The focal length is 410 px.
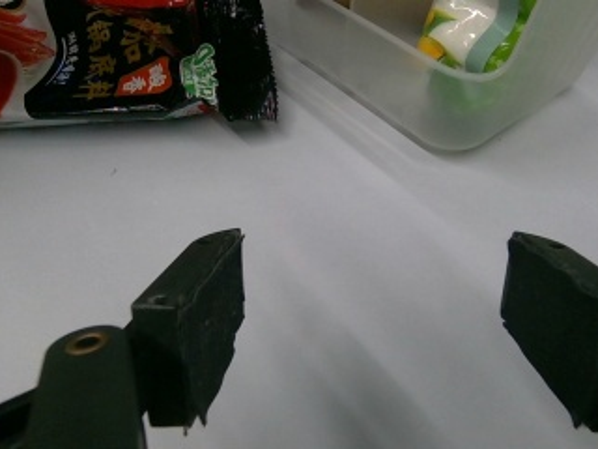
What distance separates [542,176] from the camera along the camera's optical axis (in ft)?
0.637

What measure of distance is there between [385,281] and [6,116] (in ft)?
0.636

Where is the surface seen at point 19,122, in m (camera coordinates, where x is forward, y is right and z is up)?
(0.209, -0.135, 0.050)

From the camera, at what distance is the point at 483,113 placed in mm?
177

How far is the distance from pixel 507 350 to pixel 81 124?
23.9 cm

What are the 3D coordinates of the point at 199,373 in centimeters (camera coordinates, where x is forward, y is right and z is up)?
(7.2, -1.7, -2.6)

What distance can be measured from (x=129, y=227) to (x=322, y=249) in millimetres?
87

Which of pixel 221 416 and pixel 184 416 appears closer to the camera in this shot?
pixel 184 416

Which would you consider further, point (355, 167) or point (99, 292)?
point (355, 167)

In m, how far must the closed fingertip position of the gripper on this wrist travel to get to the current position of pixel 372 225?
0.071

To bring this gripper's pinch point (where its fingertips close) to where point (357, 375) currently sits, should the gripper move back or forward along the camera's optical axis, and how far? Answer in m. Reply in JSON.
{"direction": "forward", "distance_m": 0.029}

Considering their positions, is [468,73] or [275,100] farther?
[275,100]

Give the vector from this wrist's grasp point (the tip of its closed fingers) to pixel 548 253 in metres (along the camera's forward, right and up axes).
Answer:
(-0.031, 0.033, 0.000)

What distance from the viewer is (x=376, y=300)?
0.516ft

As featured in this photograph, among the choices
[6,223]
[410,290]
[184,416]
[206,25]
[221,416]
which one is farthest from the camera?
[206,25]

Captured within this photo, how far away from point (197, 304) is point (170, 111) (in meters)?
0.160

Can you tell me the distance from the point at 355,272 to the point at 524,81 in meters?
0.117

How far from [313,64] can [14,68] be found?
16.1 cm

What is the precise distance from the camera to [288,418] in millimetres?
133

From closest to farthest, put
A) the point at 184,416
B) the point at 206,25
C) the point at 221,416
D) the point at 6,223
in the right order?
1. the point at 184,416
2. the point at 221,416
3. the point at 6,223
4. the point at 206,25

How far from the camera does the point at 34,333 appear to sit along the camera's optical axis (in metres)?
0.158

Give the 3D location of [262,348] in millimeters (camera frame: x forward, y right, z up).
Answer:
(148, -13, -45)

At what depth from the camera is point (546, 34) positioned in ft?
0.518

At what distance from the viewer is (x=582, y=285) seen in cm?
6.9

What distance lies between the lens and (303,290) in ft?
0.532

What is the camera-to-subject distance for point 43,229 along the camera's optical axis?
190 millimetres

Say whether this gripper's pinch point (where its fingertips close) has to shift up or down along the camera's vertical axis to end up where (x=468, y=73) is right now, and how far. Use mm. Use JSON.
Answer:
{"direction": "up", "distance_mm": 68}
